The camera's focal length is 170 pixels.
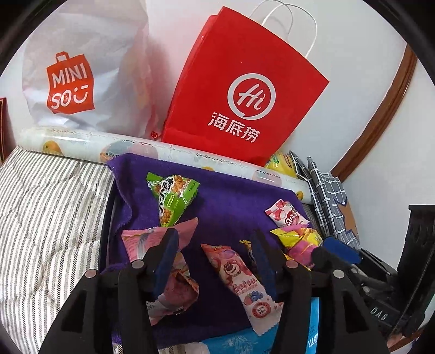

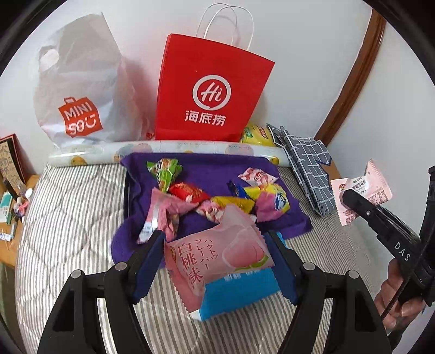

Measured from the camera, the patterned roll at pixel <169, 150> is 0.330 metres away.
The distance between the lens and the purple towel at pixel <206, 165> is 0.371 metres.
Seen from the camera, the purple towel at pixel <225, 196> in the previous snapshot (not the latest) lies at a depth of 0.271 metres.
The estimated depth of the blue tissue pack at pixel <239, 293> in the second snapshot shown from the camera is 0.164 metres.
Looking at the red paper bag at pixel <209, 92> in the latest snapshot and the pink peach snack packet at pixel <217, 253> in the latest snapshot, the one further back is the red paper bag.
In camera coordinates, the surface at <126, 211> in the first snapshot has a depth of 0.163 metres.
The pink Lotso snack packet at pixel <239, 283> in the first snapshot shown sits 0.131 metres from the camera.
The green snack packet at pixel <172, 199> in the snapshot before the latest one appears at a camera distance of 0.170 metres.
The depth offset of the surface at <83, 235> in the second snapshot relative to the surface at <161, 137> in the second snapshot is -0.176 metres.
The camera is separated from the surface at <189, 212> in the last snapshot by 0.284 metres.
